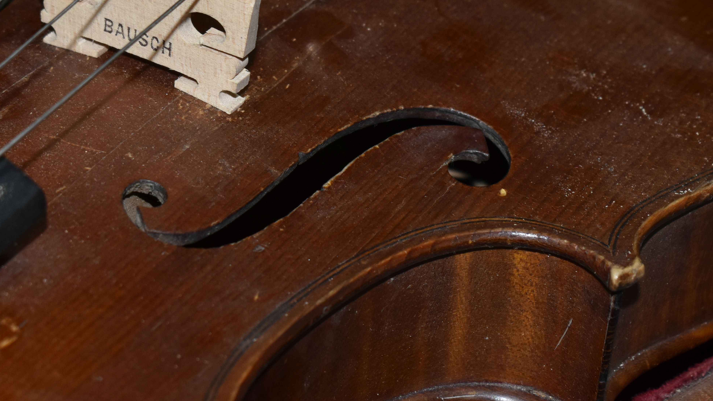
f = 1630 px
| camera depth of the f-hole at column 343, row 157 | 32.9 centimetres |
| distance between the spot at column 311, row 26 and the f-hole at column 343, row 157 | 3.1 centimetres |
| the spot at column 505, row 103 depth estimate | 30.2 centimetres |
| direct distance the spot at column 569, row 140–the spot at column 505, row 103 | 1.4 centimetres |
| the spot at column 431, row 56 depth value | 31.1 centimetres |
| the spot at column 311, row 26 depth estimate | 31.5 centimetres |
